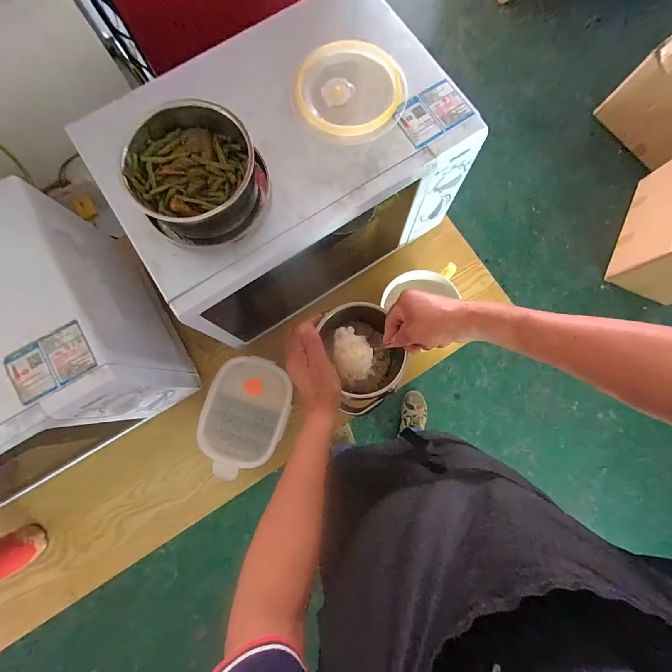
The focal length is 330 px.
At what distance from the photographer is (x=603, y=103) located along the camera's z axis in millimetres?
1620

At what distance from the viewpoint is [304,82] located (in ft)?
1.46

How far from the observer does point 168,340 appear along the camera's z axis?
58.3 cm

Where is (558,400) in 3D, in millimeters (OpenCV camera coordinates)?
(1007, 294, 1506)

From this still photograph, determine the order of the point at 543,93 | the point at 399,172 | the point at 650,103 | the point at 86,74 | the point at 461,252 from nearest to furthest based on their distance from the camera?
the point at 399,172 < the point at 86,74 < the point at 461,252 < the point at 650,103 < the point at 543,93

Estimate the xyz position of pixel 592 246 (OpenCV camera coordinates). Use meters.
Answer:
(1.213, -0.421, 1.573)

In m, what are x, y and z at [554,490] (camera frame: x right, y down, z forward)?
(1.040, 0.736, 1.582)

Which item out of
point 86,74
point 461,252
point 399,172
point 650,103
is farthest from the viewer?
point 650,103

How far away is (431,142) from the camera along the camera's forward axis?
1.449 feet

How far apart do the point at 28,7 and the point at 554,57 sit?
2272 millimetres

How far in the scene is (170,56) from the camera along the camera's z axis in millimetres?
560

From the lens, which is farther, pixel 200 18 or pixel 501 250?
pixel 501 250

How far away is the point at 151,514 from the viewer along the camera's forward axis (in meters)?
0.64

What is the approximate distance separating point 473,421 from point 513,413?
0.20 meters

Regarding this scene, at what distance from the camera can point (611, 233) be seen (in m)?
1.59

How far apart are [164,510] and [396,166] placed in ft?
2.38

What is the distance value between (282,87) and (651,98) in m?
1.87

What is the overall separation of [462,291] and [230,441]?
567 mm

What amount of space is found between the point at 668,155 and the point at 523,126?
25.71 inches

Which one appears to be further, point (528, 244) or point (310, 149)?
point (528, 244)

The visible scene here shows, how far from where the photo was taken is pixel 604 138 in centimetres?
163.8

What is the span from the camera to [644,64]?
1388 millimetres

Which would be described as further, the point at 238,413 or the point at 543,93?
the point at 543,93
